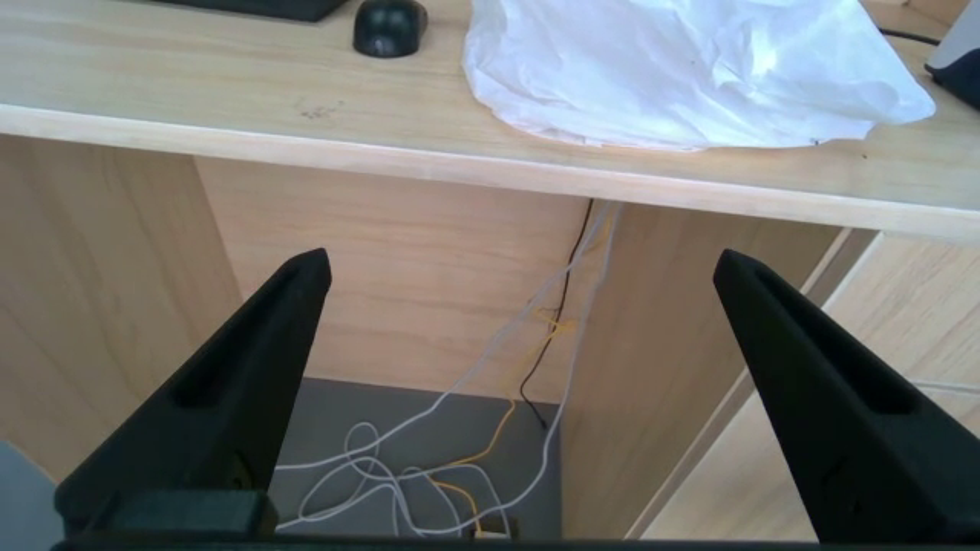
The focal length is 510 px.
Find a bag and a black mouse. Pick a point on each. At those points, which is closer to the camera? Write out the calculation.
Bag: at (640, 74), depth ≈ 28.0 cm
Black mouse: at (378, 25), depth ≈ 36.9 cm
Comparison: 28.0 < 36.9
Closer to the camera: bag
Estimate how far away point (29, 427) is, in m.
0.624
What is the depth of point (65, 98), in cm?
28.6
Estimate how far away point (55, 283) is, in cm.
62.0
